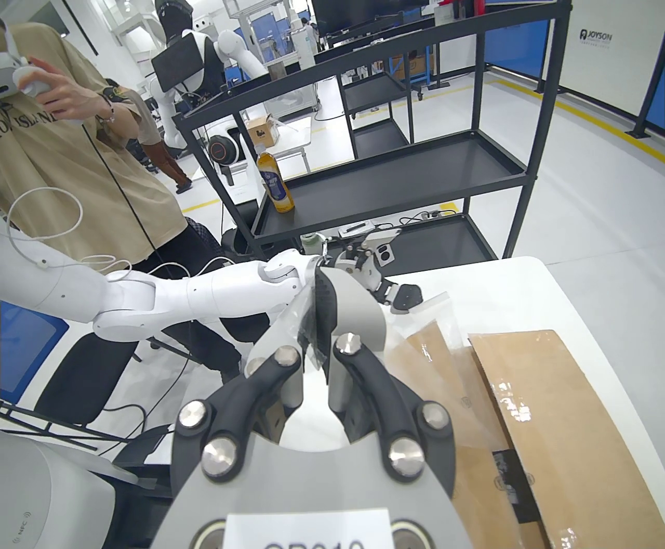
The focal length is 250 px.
larger camera distance the surface at (71, 377) or the surface at (324, 122): surface at (324, 122)
the surface at (240, 410) distance to camera (centimetres): 6.6
d(the surface at (544, 483), the surface at (71, 377)) (centimetres): 139.3
distance from the surface at (324, 122) to the surface at (394, 392) (centimetres): 365.7
deeper object, the surface at (265, 88) vs the surface at (394, 392): surface at (265, 88)
viewer distance to the surface at (544, 483) (centimetres): 20.2
the surface at (501, 113) depth estimate (centimetres): 229.8
distance from the surface at (501, 113) to the surface at (265, 88) (centimetres): 278.9
